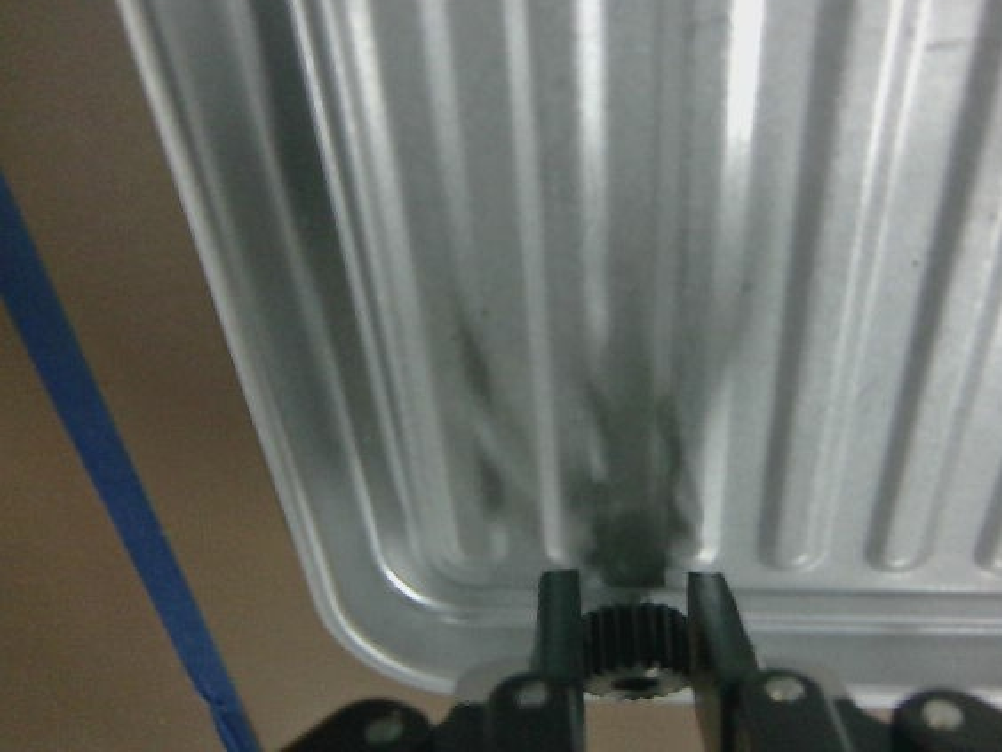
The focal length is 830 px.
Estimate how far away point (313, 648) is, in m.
0.187
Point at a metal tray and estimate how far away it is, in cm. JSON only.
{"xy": [649, 240], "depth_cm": 12.4}
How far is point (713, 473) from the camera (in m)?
0.149
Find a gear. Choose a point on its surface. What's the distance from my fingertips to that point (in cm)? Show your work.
Where the fingertips would meet: pixel (632, 623), depth ≈ 16.0 cm
Gear: pixel (636, 658), depth ≈ 14.1 cm
Forward = object depth - fingertip depth = 14.1 - 16.0 = -1.9 cm
Right of the fingertips ≈ -0.1 cm
Down from the fingertips ≈ -0.1 cm
Total distance = sqrt(forward^2 + right^2 + down^2) = sqrt((-1.9)^2 + (-0.1)^2 + (-0.1)^2) = 1.9 cm
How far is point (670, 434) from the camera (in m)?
0.145
